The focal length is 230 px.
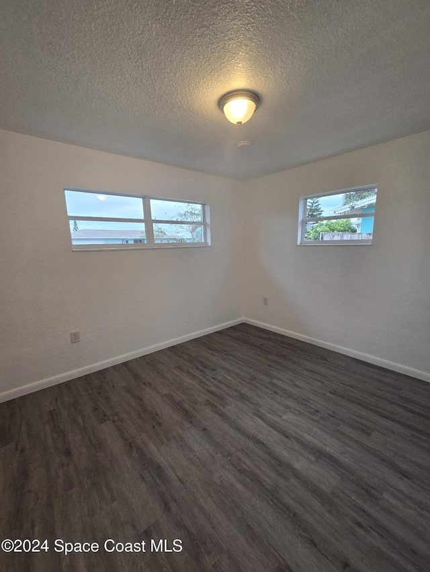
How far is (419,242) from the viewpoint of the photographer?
2293 millimetres

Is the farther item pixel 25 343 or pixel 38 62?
pixel 25 343

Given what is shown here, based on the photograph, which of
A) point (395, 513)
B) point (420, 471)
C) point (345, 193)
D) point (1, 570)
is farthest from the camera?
point (345, 193)

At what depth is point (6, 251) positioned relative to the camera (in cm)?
208

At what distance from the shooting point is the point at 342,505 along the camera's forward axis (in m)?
1.26

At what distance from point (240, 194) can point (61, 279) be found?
9.75 feet

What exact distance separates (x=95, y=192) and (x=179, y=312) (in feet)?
6.03

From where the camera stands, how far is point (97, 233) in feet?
8.54

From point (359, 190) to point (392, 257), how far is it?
35.1 inches

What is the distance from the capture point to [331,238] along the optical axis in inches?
118

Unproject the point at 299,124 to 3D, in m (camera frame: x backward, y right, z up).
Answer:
(-2.00, 0.75, 1.42)

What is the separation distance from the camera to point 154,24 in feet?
3.57

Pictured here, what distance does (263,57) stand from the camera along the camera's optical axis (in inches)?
51.1

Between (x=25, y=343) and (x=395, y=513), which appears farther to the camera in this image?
(x=25, y=343)

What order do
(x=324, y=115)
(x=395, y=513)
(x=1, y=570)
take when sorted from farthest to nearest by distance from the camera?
(x=324, y=115) > (x=395, y=513) > (x=1, y=570)

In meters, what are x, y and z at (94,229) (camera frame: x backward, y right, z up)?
(-2.58, -1.37, 0.65)

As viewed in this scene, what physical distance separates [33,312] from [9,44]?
1.99 metres

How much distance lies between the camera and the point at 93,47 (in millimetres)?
1210

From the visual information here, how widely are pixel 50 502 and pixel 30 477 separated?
28 cm

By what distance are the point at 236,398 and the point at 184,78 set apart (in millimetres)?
2525

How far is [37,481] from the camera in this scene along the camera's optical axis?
1.41m

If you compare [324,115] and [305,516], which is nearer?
[305,516]

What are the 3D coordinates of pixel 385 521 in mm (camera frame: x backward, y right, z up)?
(-1188, 893, -1231)
